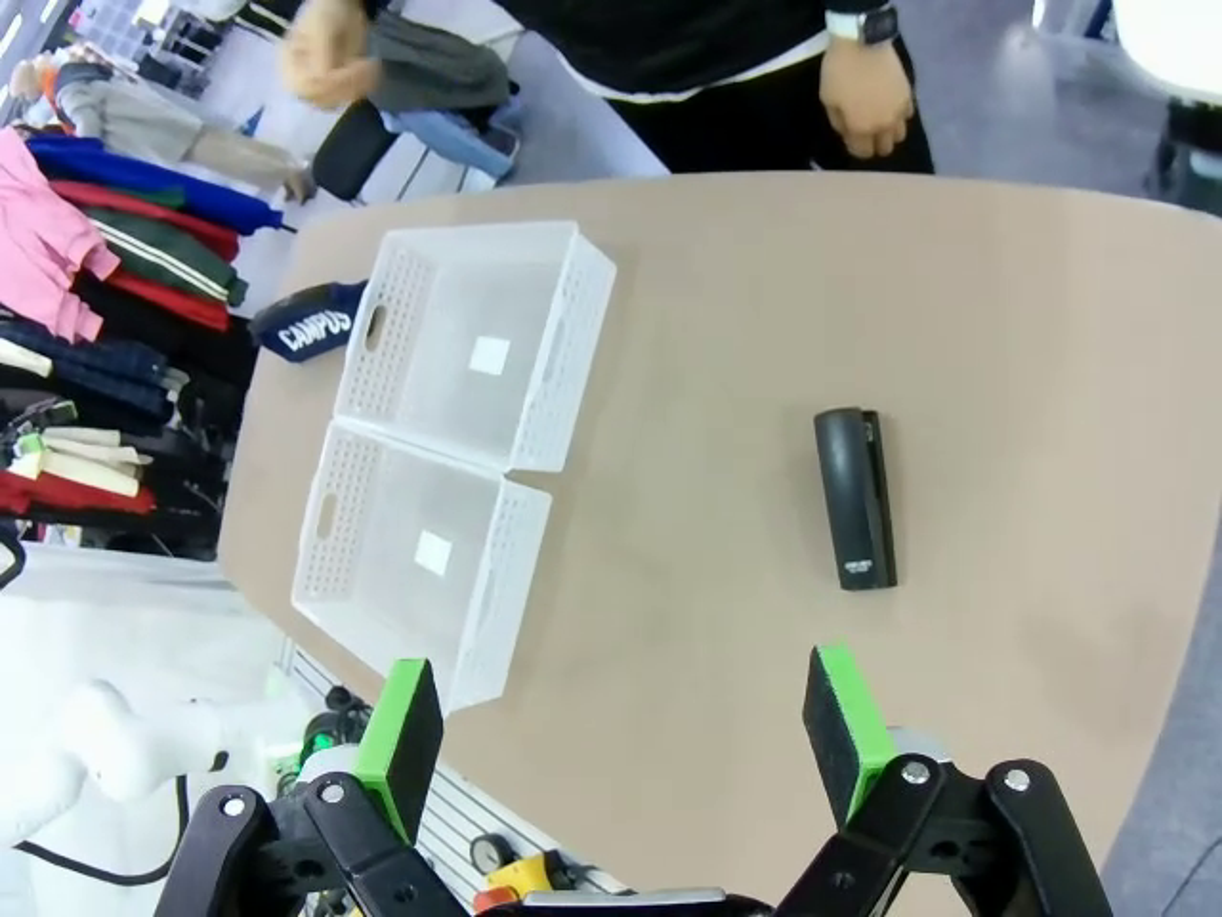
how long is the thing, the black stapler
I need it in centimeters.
I'd guess 11.3 cm.
